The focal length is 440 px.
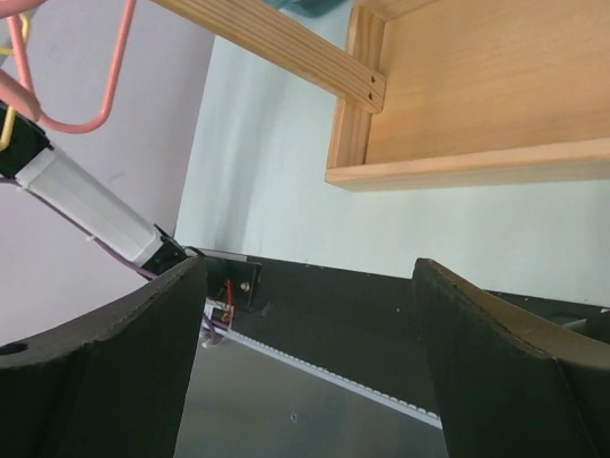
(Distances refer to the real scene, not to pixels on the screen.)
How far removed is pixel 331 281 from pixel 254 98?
15.68 inches

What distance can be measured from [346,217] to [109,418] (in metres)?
0.485

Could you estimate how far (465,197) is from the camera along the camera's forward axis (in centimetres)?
43.5

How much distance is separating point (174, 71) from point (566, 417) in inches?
41.31

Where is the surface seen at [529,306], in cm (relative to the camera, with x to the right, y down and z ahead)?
(18.9, 6.5, 37.1)

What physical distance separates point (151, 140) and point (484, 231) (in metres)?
0.766

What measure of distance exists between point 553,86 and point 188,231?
2.277ft

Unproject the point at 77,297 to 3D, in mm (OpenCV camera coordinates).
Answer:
(-447, 134, 875)

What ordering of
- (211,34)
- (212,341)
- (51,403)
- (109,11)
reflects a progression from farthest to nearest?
1. (211,34)
2. (109,11)
3. (212,341)
4. (51,403)

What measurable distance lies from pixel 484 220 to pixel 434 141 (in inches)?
4.21

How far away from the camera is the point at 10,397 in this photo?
55mm

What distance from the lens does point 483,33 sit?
0.445 meters

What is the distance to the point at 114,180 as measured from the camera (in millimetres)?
916

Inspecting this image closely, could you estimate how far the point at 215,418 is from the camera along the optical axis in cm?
68.6

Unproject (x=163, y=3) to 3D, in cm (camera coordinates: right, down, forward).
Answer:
(-11.6, -18.5, 35.8)

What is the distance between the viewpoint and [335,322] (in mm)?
534

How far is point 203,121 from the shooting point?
0.929 metres

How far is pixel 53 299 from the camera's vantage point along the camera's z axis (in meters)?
0.849

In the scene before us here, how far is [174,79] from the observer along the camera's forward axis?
0.985 meters

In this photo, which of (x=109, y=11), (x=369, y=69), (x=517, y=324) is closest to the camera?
(x=517, y=324)

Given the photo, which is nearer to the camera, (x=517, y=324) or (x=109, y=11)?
(x=517, y=324)

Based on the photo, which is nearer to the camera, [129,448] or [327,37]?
[129,448]

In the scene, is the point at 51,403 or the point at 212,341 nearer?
the point at 51,403
